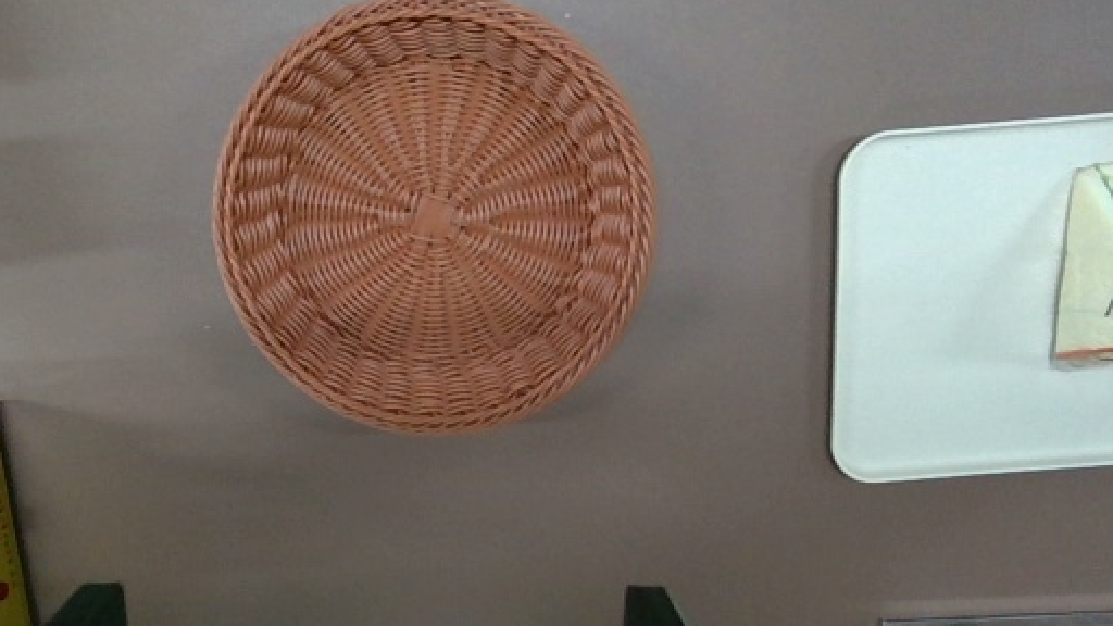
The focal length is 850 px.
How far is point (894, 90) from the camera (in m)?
0.585
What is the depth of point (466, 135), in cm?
58.6
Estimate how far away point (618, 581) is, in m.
0.679
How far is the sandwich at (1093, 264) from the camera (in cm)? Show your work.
Real span ≈ 14.7 cm
Opposite edges: (1093, 166), (1093, 364)
Span in the image = 364 - 166 = 198 px
Depth = focal length × real span / span in the image = 850 × 14.7 / 198 = 63.1 cm
